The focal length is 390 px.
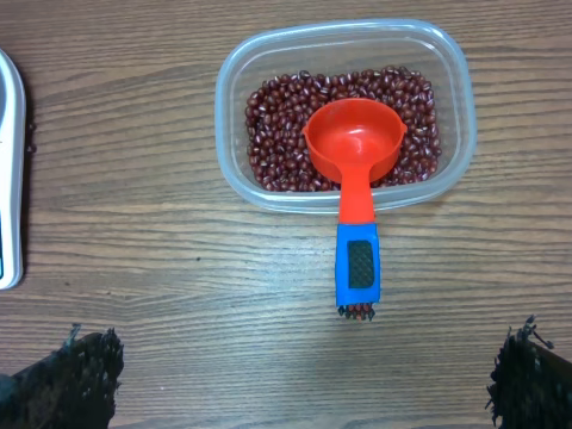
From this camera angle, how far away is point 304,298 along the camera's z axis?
11.54 inches

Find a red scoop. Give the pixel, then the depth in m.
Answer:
(350, 141), 0.281 m

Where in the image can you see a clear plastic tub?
[232,119]

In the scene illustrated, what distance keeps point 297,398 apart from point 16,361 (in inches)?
8.76

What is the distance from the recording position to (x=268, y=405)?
286mm

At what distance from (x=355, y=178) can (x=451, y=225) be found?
0.108m

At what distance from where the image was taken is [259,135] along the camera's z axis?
0.279m

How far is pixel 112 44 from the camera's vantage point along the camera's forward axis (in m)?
0.348

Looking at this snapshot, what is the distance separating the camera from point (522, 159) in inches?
11.26

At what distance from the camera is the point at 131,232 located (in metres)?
0.319

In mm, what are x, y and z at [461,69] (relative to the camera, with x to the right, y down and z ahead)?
(107, -88, 227)

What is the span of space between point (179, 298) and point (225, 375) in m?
0.068

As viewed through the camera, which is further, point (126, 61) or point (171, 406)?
point (126, 61)

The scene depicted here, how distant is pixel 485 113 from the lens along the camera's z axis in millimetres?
295

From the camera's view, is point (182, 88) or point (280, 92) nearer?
point (280, 92)

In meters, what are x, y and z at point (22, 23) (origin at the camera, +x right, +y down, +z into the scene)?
(-0.238, -0.173, 0.363)

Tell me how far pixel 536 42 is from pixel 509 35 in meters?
0.022

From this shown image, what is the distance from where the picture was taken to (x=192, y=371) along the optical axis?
0.973ft

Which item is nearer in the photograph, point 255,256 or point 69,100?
point 255,256
